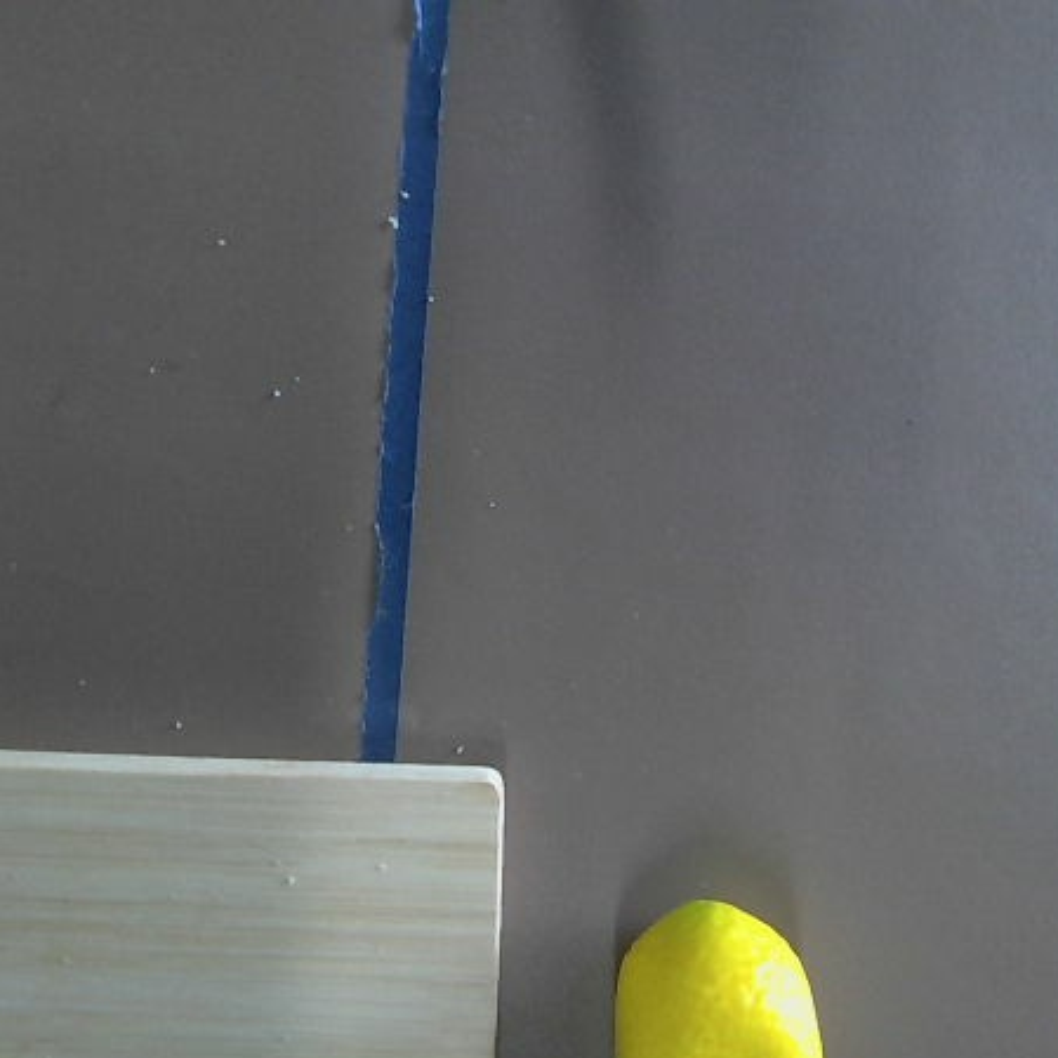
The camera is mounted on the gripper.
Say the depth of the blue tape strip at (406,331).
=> 30.1 cm
